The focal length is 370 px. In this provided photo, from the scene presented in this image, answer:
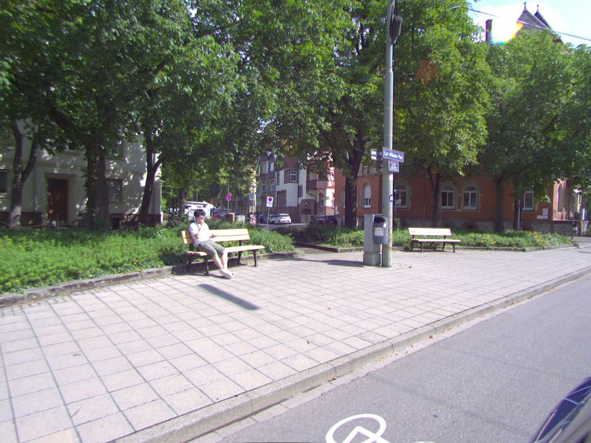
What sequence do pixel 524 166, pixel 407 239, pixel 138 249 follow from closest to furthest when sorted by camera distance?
pixel 138 249 → pixel 407 239 → pixel 524 166

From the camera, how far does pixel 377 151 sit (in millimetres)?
9861

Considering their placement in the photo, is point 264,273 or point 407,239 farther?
point 407,239

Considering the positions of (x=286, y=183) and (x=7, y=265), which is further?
(x=286, y=183)

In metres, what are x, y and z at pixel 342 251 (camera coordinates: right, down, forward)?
(1.54, 0.96, 12.20)

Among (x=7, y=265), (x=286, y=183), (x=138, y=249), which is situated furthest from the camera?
(x=286, y=183)

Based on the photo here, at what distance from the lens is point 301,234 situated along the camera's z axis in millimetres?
16203

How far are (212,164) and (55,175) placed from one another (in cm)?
1024

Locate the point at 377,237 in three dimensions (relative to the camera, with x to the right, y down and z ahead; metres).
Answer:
(2.10, 0.39, 9.51)

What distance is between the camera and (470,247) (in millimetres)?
15143

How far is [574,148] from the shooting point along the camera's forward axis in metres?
17.4

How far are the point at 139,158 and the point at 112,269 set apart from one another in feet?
75.1

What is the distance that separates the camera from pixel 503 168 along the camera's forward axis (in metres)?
18.5

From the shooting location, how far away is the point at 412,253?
12637mm

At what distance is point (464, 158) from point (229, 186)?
37.1 metres

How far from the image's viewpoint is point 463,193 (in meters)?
35.1

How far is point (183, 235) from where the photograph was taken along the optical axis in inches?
287

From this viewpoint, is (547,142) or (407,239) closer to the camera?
(407,239)

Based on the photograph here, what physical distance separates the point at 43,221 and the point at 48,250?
2077 cm

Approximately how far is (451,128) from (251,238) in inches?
379

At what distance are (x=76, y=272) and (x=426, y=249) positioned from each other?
11782 millimetres

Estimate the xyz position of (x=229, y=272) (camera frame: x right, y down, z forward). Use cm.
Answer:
(-128, 95, 700)

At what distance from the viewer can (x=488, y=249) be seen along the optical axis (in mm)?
14994
